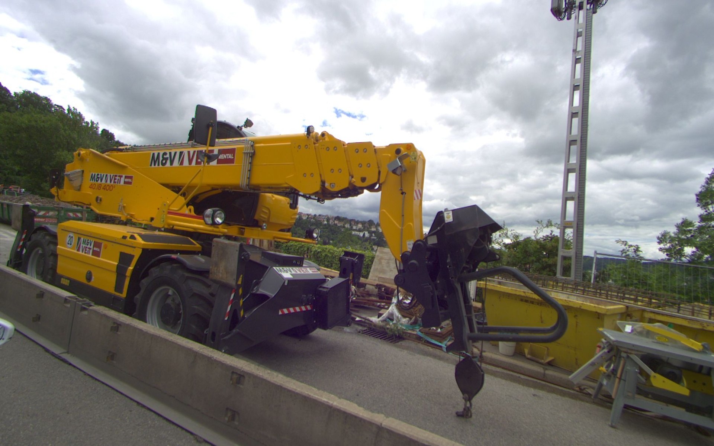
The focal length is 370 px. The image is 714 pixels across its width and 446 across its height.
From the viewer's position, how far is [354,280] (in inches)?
209

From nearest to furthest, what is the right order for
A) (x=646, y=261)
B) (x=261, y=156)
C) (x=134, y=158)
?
(x=261, y=156)
(x=134, y=158)
(x=646, y=261)

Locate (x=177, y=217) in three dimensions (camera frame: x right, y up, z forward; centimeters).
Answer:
(-205, 17, 414)

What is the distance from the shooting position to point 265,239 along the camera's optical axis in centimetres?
536

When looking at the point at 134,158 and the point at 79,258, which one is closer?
the point at 79,258

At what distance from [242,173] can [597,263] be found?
709cm

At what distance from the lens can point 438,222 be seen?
341cm

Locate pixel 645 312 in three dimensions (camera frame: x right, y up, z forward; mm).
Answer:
(4258, -1132, 5450)

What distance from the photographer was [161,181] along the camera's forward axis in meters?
5.44

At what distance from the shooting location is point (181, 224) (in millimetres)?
4014

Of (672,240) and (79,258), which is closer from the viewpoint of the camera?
(79,258)

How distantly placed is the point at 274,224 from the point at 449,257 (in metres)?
3.00

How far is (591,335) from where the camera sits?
15.8 ft

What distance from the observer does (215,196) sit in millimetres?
5511

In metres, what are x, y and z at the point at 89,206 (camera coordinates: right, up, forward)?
(-4.46, 0.42, 6.07)

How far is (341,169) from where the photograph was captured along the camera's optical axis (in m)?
4.04

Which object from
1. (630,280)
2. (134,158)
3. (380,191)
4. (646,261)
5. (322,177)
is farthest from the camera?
(630,280)

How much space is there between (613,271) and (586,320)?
4.64 metres

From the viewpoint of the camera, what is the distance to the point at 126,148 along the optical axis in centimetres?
620

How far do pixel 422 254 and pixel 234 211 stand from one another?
10.8 ft

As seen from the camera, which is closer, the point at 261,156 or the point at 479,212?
the point at 479,212

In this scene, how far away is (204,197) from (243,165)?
115cm

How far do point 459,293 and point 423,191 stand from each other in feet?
3.65
